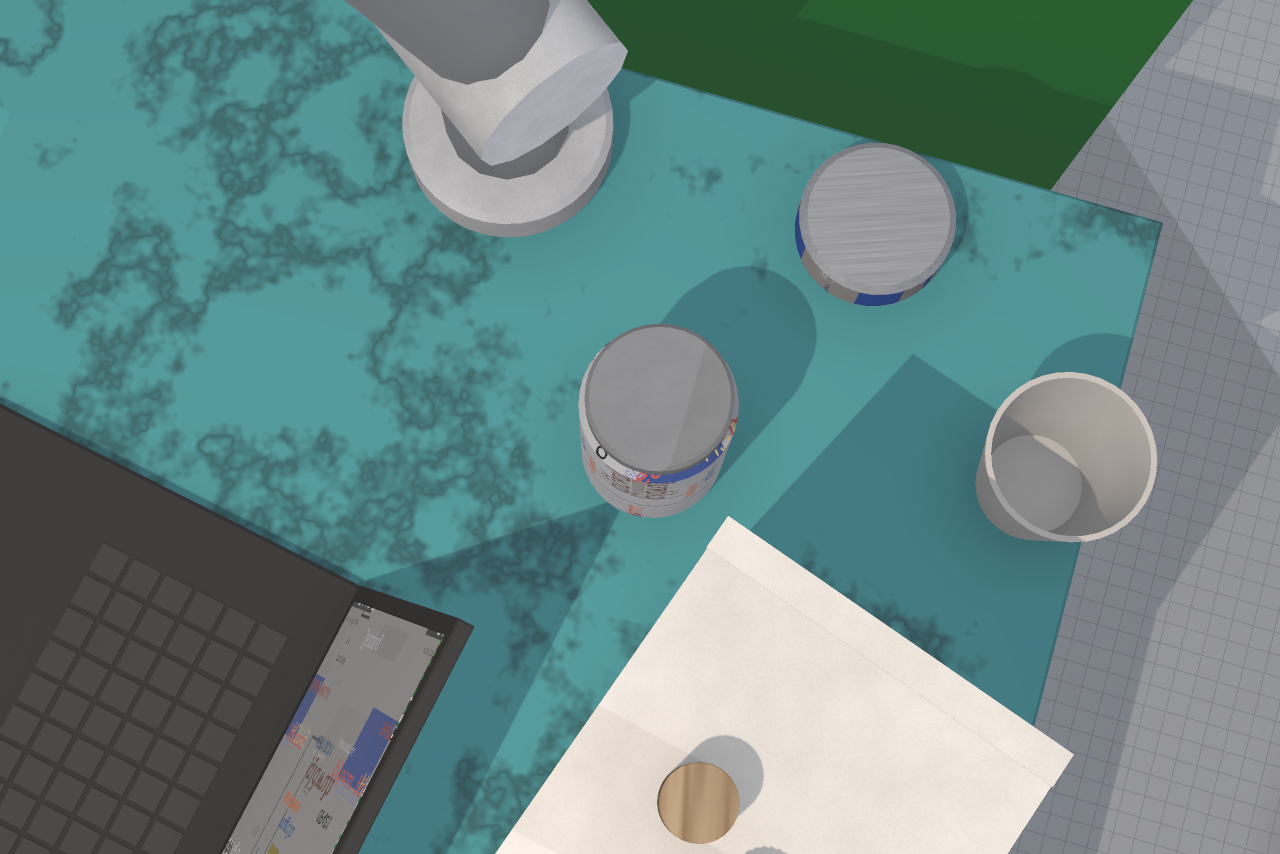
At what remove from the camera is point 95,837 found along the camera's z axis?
3.473 feet

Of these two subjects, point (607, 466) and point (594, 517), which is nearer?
point (607, 466)

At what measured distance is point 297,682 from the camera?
3.528 ft

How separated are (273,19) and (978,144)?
27.99 inches

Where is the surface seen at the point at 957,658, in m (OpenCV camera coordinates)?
(0.170, 0.124, 1.096)

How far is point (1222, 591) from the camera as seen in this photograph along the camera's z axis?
1.75 m

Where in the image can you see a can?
(874, 224)

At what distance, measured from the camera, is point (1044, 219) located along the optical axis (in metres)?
1.14

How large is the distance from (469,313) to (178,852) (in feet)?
1.06

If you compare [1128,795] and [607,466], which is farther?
[1128,795]

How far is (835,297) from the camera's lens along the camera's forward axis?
112.9cm

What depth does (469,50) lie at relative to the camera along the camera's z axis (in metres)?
0.88

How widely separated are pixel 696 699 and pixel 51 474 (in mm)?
464

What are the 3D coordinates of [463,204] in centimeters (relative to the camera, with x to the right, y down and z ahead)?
(-9.5, -11.9, 109.8)

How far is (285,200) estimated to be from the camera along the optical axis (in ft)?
3.72

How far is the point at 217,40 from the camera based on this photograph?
45.20 inches

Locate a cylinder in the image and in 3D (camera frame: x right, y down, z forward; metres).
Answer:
(698, 802), at (0.021, 0.137, 0.748)

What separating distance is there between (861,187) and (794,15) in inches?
17.91

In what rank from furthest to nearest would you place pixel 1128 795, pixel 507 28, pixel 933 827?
pixel 1128 795 → pixel 507 28 → pixel 933 827
